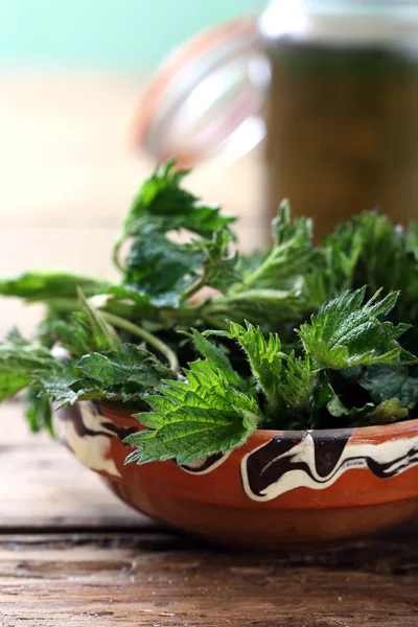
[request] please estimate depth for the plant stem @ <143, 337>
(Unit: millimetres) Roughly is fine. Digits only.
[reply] 509
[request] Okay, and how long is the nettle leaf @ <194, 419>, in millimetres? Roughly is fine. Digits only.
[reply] 43
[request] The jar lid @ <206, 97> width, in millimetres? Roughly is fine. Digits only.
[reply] 106
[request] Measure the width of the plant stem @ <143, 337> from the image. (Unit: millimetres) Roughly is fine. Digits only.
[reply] 4
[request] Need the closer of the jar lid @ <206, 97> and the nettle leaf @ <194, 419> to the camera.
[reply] nettle leaf
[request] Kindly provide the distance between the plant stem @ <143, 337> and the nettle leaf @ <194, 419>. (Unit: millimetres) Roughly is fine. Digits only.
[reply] 64
